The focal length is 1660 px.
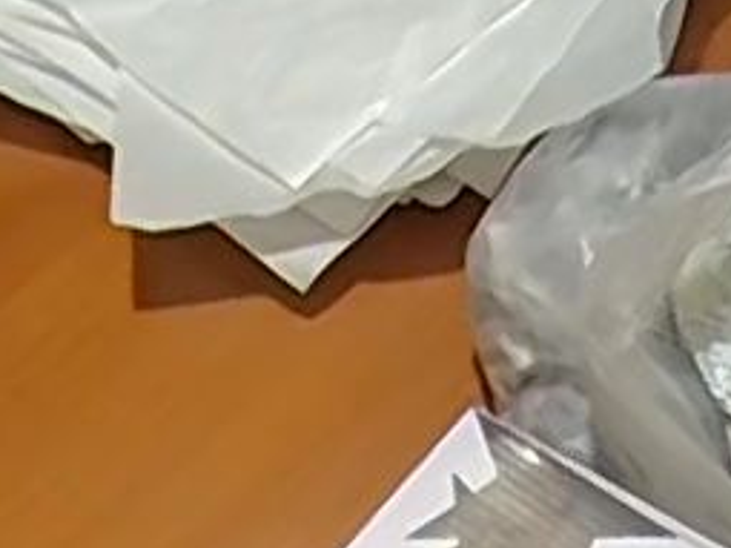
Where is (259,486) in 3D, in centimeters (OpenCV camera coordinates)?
(-3.7, 7.3, 58.1)

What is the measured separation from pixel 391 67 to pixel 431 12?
34 mm

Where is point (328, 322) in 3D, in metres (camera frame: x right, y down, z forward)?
(-0.014, 0.018, 0.618)

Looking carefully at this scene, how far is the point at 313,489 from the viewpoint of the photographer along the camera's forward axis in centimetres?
57.8

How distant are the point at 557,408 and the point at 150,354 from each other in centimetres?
16.0

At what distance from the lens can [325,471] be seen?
22.88 inches

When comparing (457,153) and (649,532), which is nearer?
(649,532)

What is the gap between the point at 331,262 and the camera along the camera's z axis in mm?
624

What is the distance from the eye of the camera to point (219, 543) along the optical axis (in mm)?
569

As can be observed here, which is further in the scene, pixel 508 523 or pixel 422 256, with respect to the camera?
pixel 422 256

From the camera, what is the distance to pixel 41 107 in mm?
679

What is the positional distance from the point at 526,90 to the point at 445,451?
0.195 meters

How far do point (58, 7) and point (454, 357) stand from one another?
226 mm

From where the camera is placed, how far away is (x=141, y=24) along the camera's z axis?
2.221ft

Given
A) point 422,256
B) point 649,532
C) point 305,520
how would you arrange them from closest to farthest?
point 649,532 < point 305,520 < point 422,256

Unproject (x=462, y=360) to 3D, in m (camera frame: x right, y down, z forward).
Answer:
(0.035, 0.031, 0.600)

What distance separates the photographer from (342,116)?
2.076ft

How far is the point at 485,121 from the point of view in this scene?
0.617 metres

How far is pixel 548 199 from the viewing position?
563 millimetres

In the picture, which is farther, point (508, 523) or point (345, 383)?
point (345, 383)

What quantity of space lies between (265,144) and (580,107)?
0.121 m

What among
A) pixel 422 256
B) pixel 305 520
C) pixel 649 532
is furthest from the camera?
pixel 422 256

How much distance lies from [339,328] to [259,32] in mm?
132
